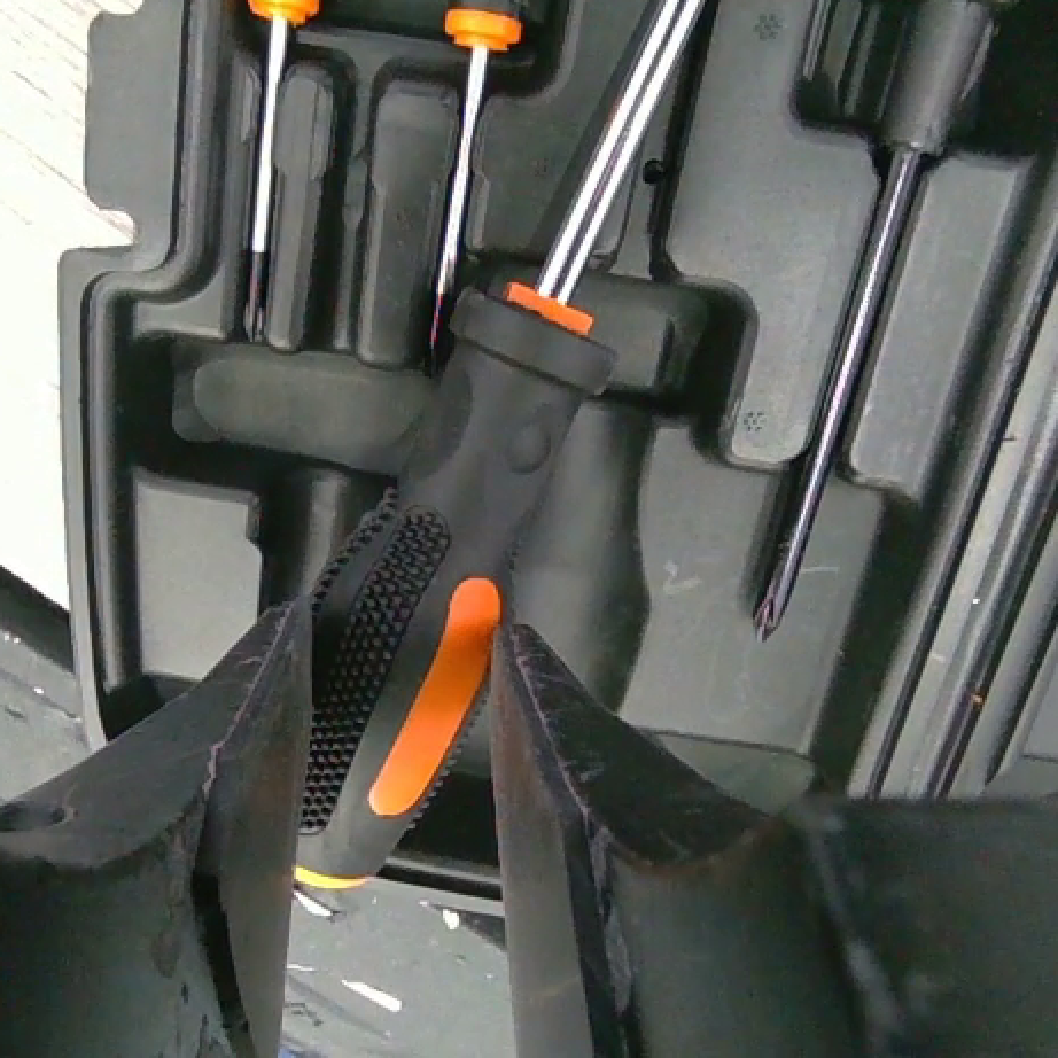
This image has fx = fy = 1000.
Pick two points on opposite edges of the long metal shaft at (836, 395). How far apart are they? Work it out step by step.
True size ~ 8.1 cm
Edges: (766, 636), (909, 149)
Size in the image = sqrt((909 - 766)**2 + (636 - 149)**2) = 508 px
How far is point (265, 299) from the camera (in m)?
0.155
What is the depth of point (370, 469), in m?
0.176
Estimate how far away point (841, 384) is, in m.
0.154
